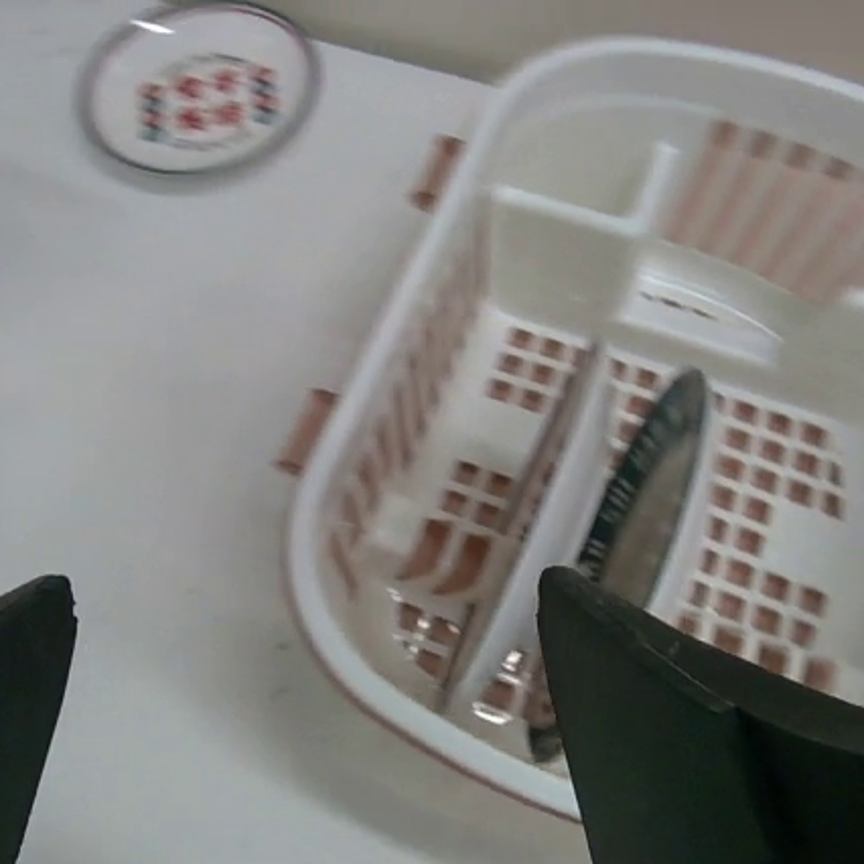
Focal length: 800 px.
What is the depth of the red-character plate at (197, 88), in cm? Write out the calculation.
Actual size: about 19.8 cm
Opposite edges: (82, 89), (315, 89)
Size in the image = 315 - 82 = 233 px
Distance = focal length * actual size / size in the image = 800 * 19.8 / 233 = 68.0 cm
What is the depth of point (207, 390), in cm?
56.4
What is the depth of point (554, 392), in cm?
53.4
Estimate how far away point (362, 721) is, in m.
0.472
